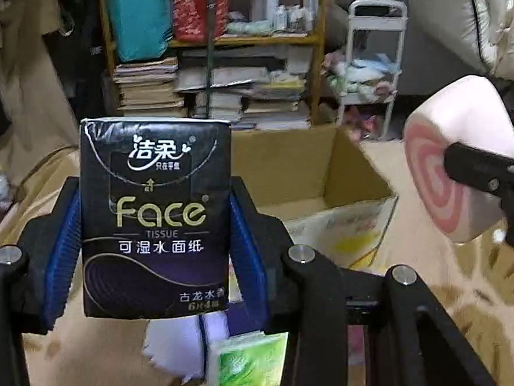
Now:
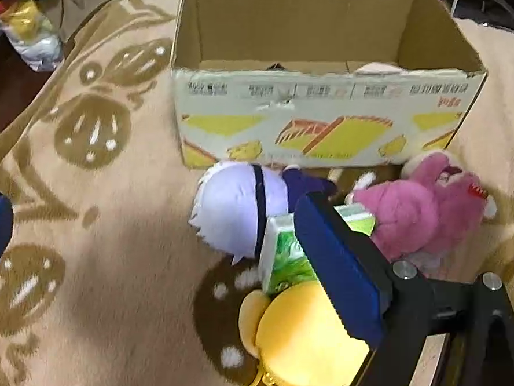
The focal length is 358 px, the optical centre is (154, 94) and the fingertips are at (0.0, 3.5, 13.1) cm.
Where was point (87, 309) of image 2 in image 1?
out of view
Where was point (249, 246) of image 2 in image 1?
[197, 366]
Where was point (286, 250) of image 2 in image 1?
[228, 366]
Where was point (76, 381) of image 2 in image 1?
out of view
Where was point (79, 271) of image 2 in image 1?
out of view
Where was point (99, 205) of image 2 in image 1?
[60, 339]
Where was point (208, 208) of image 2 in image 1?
[158, 338]
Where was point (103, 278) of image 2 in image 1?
out of view
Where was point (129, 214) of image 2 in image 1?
[88, 346]
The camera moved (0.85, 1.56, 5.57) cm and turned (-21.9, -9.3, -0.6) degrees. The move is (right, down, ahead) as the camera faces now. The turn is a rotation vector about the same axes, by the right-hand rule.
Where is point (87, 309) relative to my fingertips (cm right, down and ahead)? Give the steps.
Match in image 1: out of view, so can't triangulate
Depth ≈ 23.7 cm
Right of the camera ≈ -5.2 cm
Down from the camera ≈ 16.6 cm
Offset = (right, down, depth) - fingertips = (-5.2, 16.6, 23.7) - (0.0, 3.5, 13.1) = (-5.2, 13.1, 10.6) cm
Between the fingers? no
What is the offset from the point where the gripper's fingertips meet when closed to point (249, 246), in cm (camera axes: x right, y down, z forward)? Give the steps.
Match in image 1: (197, 366)
Lens distortion: too large to triangulate
Depth ≈ 22.9 cm
Right of the camera ≈ 6.7 cm
Down from the camera ≈ 10.7 cm
Offset = (right, down, depth) - fingertips = (6.7, 10.7, 22.9) - (0.0, 3.5, 13.1) = (6.7, 7.2, 9.8) cm
Between the fingers? no
